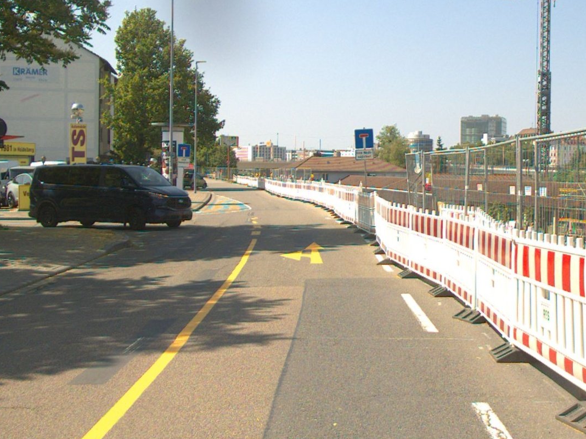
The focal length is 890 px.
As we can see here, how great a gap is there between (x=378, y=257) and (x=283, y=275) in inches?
132

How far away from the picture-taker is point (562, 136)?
821 centimetres

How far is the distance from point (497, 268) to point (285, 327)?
7.68 ft

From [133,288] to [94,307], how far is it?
2.31 meters

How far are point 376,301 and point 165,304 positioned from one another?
270 cm

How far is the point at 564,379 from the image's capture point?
271 inches

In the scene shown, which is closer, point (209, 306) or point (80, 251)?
point (209, 306)

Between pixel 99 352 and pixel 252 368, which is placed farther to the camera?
pixel 99 352

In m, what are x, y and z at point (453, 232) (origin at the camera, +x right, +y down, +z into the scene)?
(2.12, 0.16, 11.63)

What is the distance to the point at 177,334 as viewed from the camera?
911cm

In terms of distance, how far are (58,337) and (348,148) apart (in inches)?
781

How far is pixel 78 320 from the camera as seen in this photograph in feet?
34.4

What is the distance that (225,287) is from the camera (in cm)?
1345

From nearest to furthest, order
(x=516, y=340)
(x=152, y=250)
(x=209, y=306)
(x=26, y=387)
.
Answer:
(x=26, y=387), (x=516, y=340), (x=209, y=306), (x=152, y=250)

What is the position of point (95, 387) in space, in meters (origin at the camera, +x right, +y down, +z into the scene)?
(-1.48, 1.21, 6.90)

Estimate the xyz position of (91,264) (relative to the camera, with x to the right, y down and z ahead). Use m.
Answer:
(-3.98, 0.86, 18.05)

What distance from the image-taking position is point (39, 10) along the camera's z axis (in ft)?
74.4

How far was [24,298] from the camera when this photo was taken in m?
12.8

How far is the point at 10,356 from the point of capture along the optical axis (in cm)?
847

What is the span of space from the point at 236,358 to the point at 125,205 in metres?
20.3

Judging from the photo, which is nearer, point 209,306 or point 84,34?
point 209,306

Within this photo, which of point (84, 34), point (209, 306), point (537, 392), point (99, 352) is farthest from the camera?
point (84, 34)

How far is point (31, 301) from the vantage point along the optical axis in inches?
488
